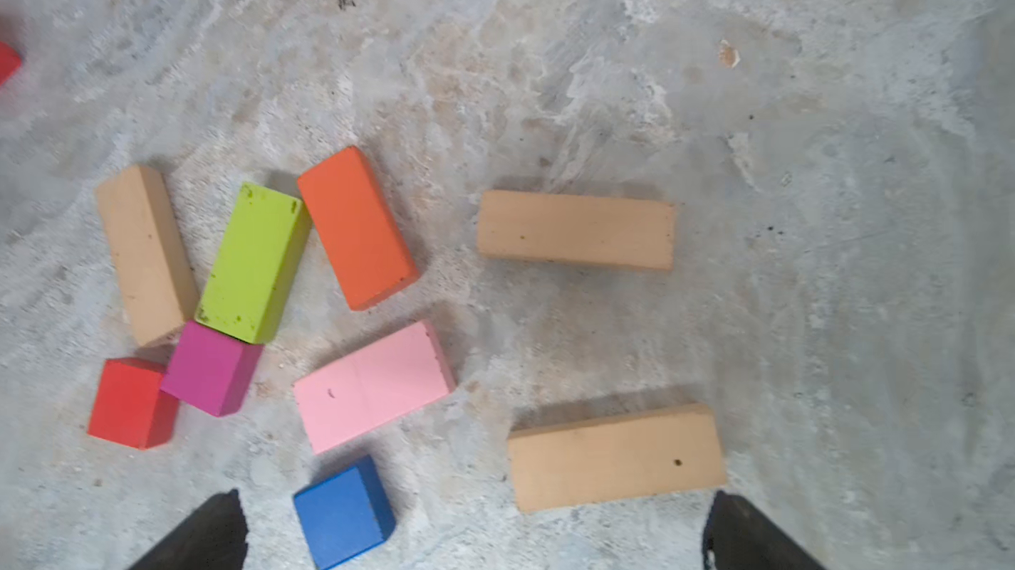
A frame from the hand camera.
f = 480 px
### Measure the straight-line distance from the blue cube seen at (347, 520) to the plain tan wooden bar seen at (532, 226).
12.7 cm

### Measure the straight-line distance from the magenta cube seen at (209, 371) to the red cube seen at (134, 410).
3.7 cm

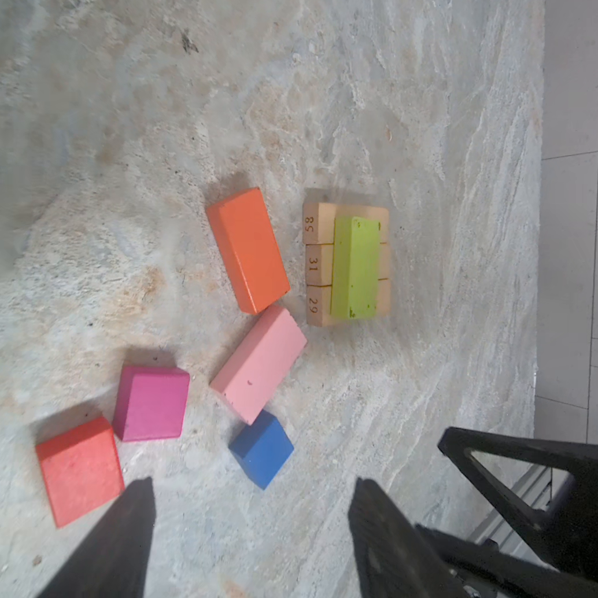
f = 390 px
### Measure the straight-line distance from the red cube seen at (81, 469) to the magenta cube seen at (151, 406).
3.6 cm

